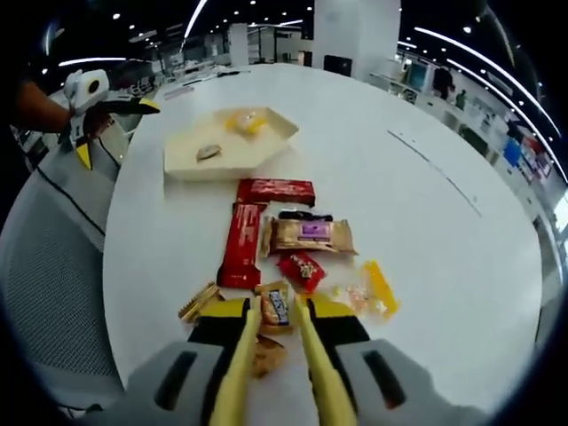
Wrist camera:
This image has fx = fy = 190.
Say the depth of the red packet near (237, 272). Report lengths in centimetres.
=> approximately 14.4 cm
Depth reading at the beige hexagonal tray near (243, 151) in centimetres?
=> approximately 26.3 cm
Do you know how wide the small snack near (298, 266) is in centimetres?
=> approximately 2.4 cm
